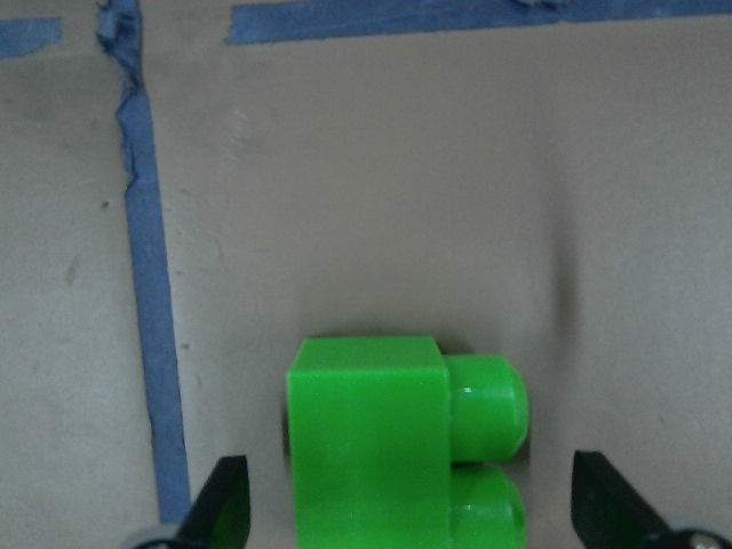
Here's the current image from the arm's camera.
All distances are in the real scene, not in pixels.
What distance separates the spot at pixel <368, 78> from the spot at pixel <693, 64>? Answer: around 8.7 centimetres
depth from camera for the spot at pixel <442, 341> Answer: around 15.4 centimetres
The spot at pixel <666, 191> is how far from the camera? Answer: around 14.7 centimetres
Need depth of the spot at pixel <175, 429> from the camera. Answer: around 15.9 centimetres
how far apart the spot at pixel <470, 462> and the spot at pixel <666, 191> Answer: around 9.2 centimetres
